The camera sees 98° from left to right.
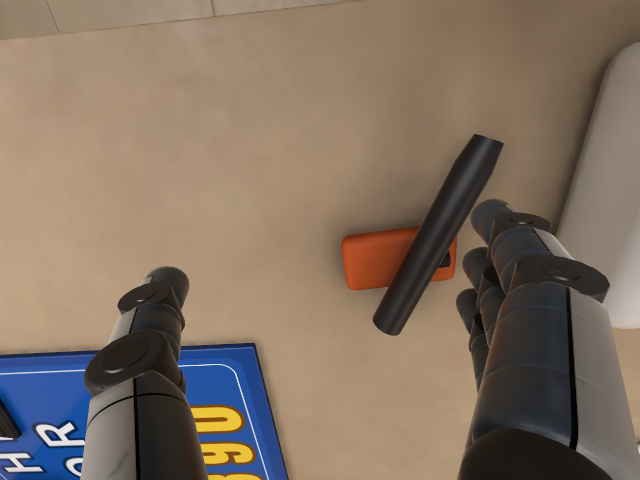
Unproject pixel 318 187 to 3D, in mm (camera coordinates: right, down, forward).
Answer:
(-1, -45, 239)

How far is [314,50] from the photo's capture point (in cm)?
19.6

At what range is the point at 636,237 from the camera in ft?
0.586

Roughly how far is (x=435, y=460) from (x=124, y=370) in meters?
0.499

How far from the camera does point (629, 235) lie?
182 mm

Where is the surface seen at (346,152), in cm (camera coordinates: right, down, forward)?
(2.1, -7.0, 22.6)

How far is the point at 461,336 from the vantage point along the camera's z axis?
0.309 metres

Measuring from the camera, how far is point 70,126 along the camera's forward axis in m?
0.221

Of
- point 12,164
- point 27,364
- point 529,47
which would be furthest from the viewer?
point 27,364

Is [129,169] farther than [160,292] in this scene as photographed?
Yes

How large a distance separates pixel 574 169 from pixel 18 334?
0.582 meters

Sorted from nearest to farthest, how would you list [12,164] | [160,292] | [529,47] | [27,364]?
1. [160,292]
2. [529,47]
3. [12,164]
4. [27,364]

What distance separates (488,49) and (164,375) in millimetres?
261

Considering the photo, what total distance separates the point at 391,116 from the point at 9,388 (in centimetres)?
53.9

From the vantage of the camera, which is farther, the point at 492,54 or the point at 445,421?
the point at 445,421

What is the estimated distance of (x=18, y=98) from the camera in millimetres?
213

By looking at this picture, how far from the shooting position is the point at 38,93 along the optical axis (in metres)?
0.211

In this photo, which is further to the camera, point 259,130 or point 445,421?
point 445,421

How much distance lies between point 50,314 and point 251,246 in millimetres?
245

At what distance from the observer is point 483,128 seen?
216 millimetres

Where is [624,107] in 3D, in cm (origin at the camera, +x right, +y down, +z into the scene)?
(19.4, -8.4, 17.9)

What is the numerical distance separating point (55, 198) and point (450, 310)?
38.9cm

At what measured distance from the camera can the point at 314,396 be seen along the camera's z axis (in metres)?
0.357
